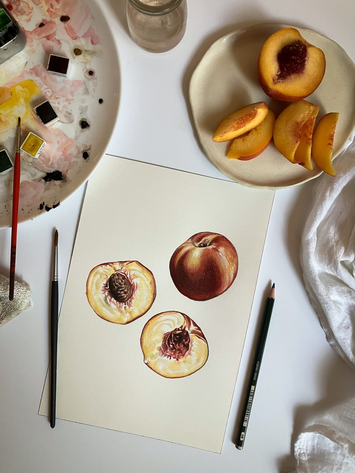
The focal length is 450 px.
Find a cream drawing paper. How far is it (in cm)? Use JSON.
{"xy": [157, 302], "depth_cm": 47.8}
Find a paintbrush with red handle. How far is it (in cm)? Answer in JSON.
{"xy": [14, 215], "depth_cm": 45.5}
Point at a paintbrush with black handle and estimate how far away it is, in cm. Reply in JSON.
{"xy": [53, 336], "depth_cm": 47.1}
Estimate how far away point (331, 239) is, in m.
0.478
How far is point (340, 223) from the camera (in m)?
0.481
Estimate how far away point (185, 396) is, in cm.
47.4
